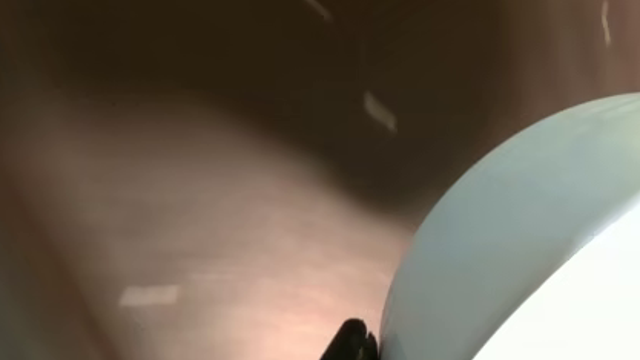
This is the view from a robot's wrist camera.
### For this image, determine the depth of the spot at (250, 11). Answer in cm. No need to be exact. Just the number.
15

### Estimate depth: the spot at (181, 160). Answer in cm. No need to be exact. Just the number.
16

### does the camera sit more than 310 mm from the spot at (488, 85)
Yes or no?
No

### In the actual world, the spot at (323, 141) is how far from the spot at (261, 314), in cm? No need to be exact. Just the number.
6

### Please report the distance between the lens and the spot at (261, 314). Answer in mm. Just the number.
172

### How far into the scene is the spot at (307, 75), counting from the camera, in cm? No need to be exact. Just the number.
16

